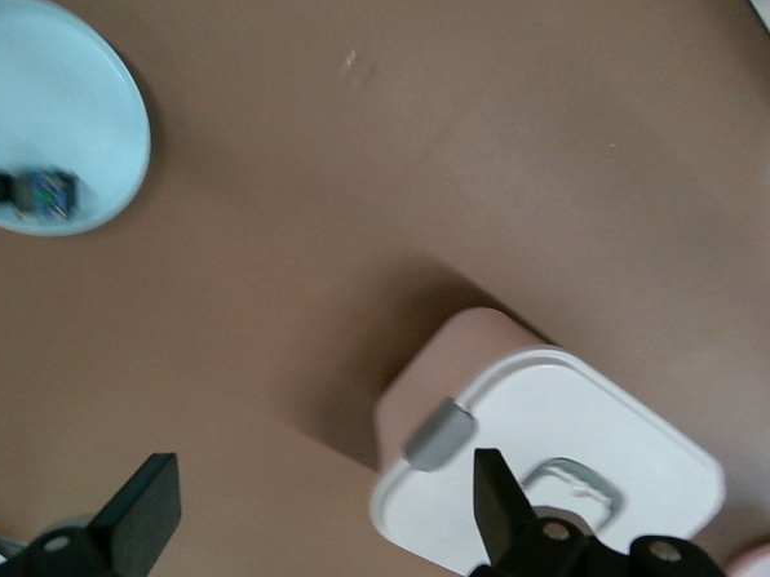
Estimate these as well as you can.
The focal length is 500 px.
[INFO] in-plane offset from the gripper axis to the plate at (39,93) (inches): 10 to the left / 7 up
[INFO] the plate at (39,93) approach depth from the fingertips (inches): 10
